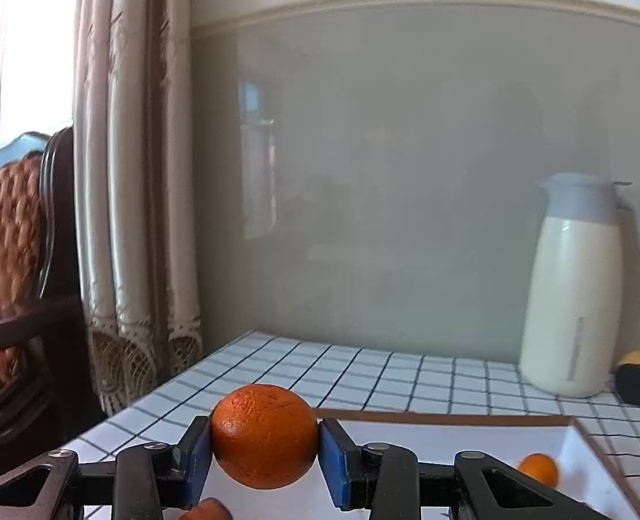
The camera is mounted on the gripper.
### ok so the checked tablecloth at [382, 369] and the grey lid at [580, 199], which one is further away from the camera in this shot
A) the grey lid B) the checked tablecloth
B

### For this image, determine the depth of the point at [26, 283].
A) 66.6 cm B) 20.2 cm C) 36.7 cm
A

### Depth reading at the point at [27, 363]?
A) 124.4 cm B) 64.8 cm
B

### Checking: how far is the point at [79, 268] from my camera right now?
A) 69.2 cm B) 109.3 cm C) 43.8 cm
A

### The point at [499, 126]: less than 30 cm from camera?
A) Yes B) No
B

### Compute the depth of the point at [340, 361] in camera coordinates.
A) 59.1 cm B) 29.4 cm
A

